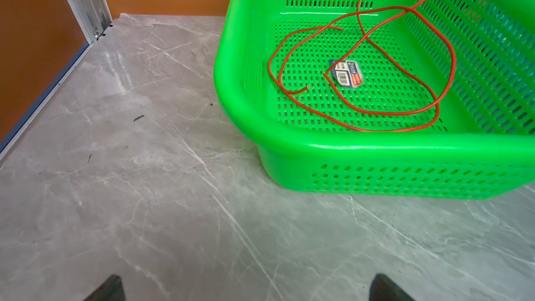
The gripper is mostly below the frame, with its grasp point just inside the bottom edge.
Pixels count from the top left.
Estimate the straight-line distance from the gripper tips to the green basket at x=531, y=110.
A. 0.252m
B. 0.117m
A
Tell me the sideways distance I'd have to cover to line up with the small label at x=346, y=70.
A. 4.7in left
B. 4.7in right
B
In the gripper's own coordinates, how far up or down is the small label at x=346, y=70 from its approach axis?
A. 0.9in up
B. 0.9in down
A
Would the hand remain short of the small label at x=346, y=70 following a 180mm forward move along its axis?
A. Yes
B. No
A
